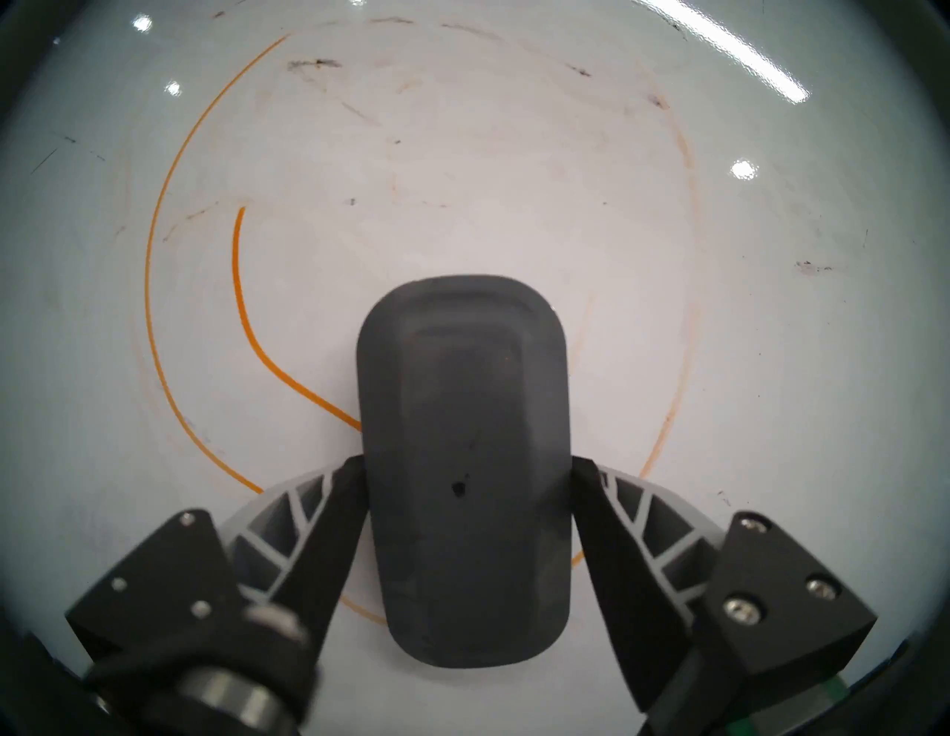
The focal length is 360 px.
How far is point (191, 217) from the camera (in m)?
0.114
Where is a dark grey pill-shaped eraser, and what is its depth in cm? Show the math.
Location: (460, 356)
Edge pixels: (367, 478), (570, 464)
Size in the image = √((570 − 367)² + (478 − 464)²) = 203 px
True size ≈ 5.5 cm
Depth = focal length × true size ÷ size in the image = 360 × 5.5 ÷ 203 = 9.8 cm
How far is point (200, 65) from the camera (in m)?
0.107
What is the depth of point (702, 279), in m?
0.121
